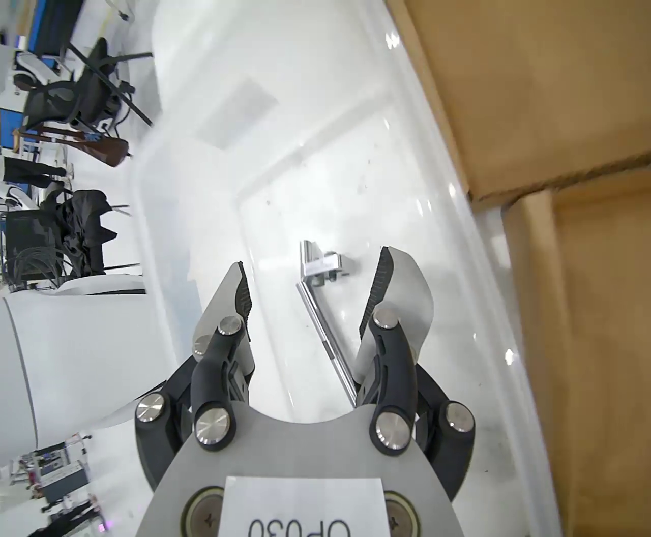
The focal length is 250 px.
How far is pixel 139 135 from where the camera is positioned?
1.82 m

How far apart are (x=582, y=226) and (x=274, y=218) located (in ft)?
0.69

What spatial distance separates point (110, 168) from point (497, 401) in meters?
3.06

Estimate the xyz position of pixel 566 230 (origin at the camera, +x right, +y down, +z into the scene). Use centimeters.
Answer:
(12.2, -1.9, 11.5)

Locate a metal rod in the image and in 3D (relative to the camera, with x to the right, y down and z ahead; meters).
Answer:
(326,326), at (0.003, 0.049, 0.200)

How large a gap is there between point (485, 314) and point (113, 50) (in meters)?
3.56

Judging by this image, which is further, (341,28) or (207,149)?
(207,149)

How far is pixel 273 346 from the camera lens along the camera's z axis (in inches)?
9.57

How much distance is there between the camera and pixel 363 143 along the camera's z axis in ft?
0.56

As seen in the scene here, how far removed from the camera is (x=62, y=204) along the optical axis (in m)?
1.36

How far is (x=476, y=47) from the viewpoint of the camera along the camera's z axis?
125 mm

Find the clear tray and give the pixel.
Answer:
[168,151]

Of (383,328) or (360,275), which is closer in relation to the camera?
(383,328)

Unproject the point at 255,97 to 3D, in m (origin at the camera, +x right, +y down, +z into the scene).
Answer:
(-0.065, -0.162, 0.224)

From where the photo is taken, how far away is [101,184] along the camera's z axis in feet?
7.52

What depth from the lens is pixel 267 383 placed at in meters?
0.25

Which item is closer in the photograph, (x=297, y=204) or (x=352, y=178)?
(x=352, y=178)

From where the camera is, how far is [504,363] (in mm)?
135

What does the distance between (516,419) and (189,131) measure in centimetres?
41.4
